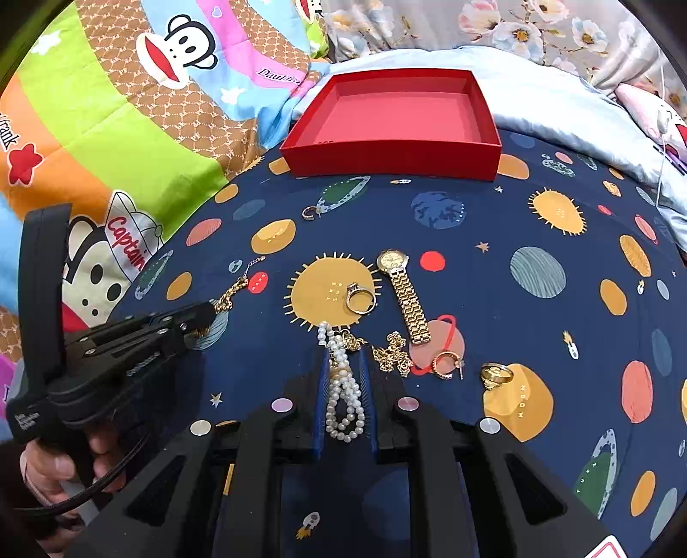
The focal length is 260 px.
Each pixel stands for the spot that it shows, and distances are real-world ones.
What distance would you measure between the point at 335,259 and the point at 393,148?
0.434 feet

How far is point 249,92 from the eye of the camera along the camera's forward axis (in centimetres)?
41.7

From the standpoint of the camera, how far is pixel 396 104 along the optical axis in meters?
0.341

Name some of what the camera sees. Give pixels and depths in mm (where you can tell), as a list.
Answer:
- dark blue cloth [494,301]: 161 mm
- gold ring [496,374]
- small hoop earring [310,211]
- gold watch [404,296]: 175 mm
- thin gold chain [393,352]
- pearl necklace [341,386]

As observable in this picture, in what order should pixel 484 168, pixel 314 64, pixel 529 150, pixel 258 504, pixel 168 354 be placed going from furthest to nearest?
pixel 314 64, pixel 529 150, pixel 484 168, pixel 168 354, pixel 258 504

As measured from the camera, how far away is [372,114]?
0.341 meters

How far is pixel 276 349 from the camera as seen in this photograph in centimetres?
17.3

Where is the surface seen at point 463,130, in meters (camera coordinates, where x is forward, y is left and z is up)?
(0.283, -0.158, 0.211)

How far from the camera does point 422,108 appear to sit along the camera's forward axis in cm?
32.3

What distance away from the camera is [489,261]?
0.588 feet

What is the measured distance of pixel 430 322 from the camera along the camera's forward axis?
0.536 ft

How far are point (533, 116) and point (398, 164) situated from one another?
0.285 metres

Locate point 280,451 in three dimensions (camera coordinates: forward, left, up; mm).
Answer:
(64, 18, -47)

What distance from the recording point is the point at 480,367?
0.454 feet

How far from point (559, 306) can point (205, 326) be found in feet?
0.872

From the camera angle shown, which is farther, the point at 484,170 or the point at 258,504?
the point at 484,170

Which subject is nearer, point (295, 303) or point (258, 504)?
point (258, 504)

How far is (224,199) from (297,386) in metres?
0.307
